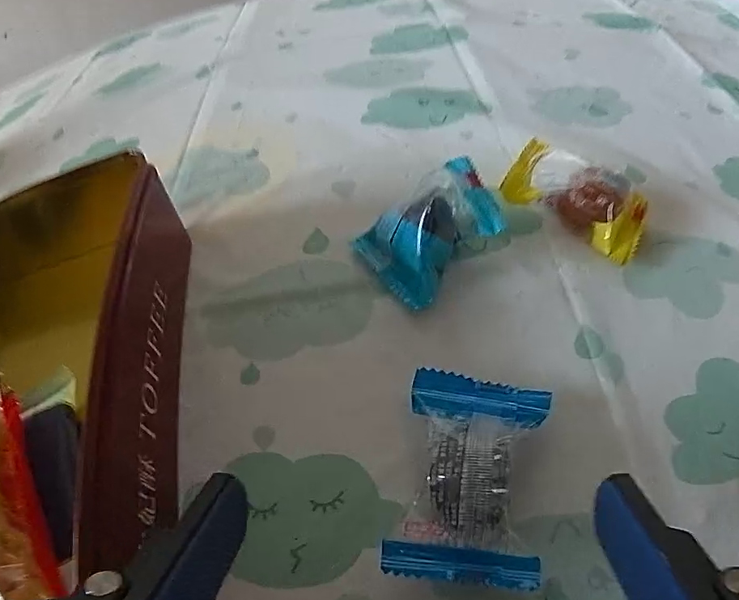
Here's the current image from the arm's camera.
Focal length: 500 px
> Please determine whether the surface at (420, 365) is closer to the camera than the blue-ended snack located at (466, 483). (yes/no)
no
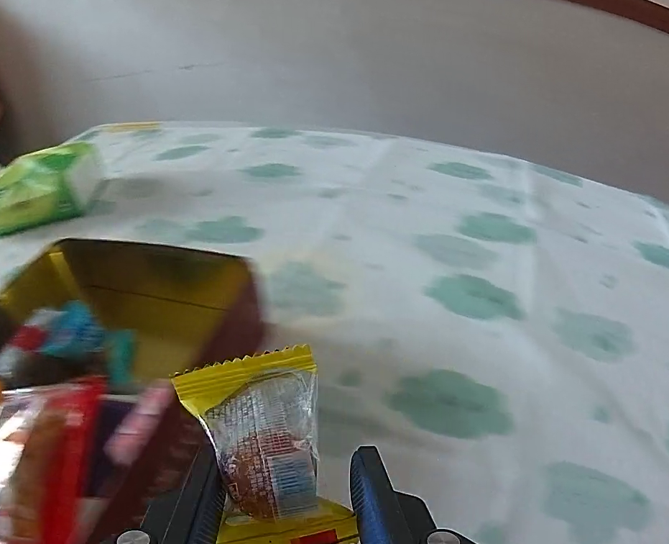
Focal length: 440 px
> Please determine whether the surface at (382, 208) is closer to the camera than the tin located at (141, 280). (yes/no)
no
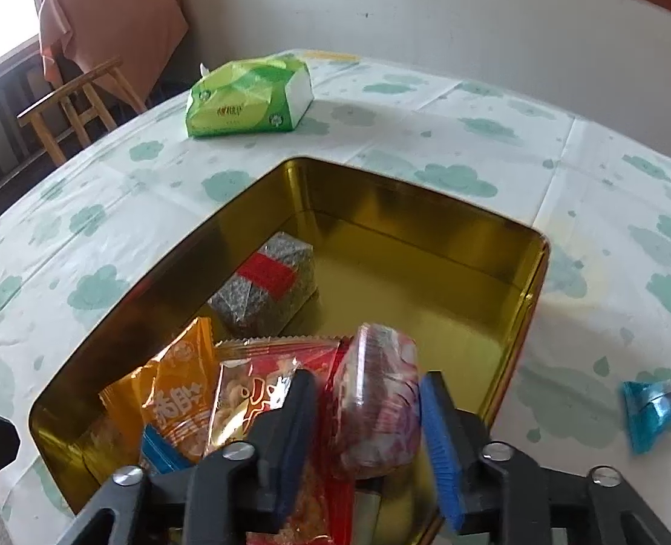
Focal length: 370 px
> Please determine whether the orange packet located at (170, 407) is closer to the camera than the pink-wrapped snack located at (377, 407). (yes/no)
no
